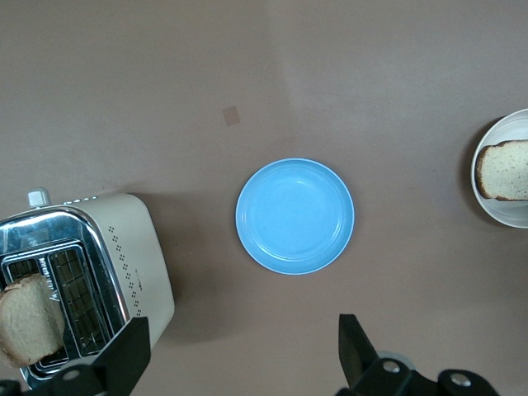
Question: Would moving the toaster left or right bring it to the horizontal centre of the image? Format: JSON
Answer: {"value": "right"}

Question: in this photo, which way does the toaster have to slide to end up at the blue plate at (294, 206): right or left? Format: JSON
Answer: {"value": "right"}

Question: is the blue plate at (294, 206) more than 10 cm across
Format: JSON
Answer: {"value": true}

